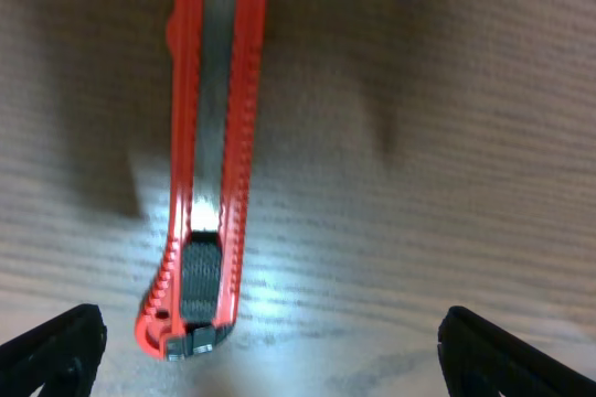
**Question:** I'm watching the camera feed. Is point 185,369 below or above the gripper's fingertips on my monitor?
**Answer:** below

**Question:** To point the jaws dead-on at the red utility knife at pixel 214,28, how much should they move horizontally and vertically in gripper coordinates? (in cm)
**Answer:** left by 1.4; up by 7.1

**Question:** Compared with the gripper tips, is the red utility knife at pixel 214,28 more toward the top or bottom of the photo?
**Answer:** top

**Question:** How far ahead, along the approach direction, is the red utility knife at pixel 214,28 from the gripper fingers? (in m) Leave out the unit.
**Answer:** 0.041

